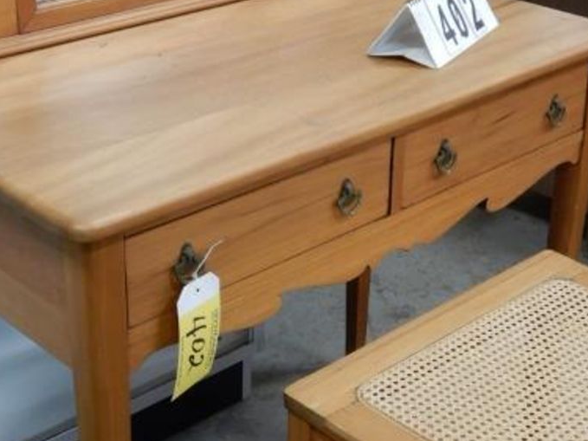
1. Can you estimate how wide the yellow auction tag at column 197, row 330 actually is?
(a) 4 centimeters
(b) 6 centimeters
a
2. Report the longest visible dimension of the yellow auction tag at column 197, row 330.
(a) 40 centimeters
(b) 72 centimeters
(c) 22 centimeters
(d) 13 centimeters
d
